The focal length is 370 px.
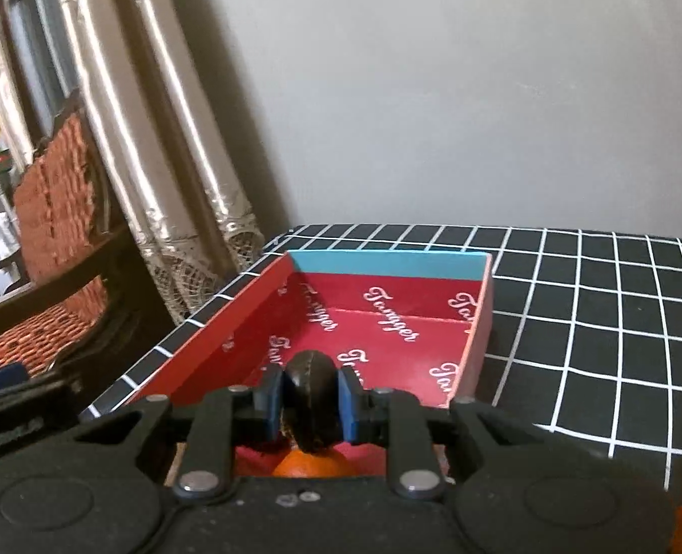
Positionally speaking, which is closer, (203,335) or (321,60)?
(203,335)

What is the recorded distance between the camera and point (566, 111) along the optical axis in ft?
0.986

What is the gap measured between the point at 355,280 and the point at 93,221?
607 millimetres

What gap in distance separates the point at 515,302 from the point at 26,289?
0.665 meters

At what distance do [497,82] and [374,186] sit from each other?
21.5 centimetres

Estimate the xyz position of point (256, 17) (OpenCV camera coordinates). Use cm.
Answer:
(-11.0, -36.6, 42.1)

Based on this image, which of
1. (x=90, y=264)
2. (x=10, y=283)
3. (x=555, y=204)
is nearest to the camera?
(x=555, y=204)

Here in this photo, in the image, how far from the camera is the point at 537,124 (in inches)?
12.88

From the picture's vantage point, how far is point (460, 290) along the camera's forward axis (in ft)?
0.821

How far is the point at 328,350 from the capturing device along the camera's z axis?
10.87 inches

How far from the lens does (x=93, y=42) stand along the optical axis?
0.377m

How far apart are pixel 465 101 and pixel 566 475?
392 millimetres

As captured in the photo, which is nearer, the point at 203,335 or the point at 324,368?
the point at 324,368

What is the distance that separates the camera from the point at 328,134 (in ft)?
1.575

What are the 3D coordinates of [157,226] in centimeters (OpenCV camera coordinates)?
(-27.7, -7.9, 51.6)

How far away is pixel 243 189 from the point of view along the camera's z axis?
0.596 metres

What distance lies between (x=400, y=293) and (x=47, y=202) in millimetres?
1159

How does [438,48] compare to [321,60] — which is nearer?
[438,48]

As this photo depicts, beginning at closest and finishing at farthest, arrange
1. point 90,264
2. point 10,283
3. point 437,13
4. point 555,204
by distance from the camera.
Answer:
point 437,13 → point 555,204 → point 90,264 → point 10,283

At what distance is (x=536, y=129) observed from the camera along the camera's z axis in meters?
0.330

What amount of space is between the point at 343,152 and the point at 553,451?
0.470 meters

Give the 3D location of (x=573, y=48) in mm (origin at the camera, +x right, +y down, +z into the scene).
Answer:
(232, -222, 259)

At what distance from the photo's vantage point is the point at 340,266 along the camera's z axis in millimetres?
294
